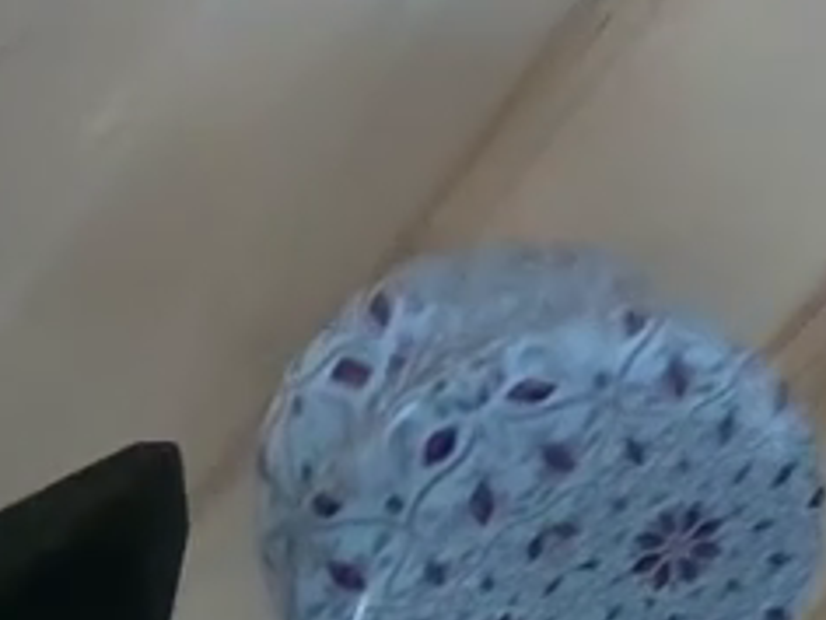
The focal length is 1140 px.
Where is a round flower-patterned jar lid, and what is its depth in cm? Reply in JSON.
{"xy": [540, 457], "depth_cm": 11.1}
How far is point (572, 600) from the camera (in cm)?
11.7
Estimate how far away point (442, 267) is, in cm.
13.5
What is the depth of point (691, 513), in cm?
11.9
